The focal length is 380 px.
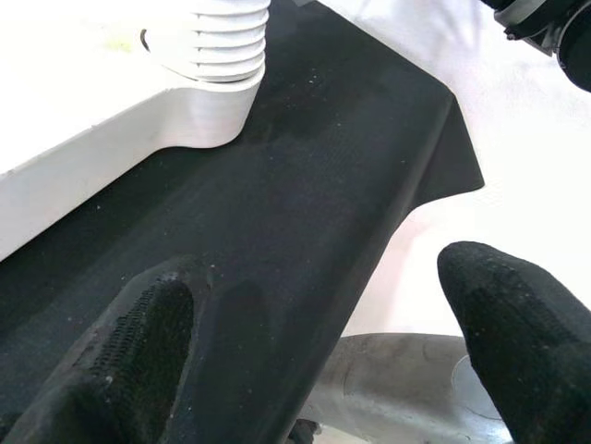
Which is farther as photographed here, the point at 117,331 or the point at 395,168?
the point at 395,168

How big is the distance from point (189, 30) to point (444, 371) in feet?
0.961

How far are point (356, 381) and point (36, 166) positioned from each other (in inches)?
13.10

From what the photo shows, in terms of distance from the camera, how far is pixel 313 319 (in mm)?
171

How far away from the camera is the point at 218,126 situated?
0.193 m

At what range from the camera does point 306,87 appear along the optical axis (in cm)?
26.4

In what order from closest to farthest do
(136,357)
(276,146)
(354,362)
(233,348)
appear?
(136,357), (233,348), (276,146), (354,362)

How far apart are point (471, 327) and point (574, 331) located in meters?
0.025

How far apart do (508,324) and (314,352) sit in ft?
0.337

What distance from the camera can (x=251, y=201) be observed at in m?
0.195

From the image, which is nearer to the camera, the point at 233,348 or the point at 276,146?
the point at 233,348

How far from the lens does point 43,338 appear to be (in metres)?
0.130

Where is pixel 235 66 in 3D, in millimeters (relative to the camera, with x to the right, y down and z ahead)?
(-29, -69, 167)

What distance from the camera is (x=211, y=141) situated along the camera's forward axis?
7.83 inches

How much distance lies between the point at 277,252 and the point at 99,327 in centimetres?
11.8

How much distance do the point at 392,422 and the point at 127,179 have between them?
29.6 centimetres

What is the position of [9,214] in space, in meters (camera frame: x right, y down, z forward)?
(-0.096, -0.002, 0.122)

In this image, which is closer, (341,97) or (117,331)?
(117,331)

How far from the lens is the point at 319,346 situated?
0.540 ft

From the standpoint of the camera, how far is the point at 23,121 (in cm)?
12.8

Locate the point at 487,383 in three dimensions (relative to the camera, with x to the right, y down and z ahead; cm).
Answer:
(4.0, 3.4, 8.0)

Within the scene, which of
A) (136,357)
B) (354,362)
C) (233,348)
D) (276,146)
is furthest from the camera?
(354,362)

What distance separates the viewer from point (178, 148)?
19.6cm
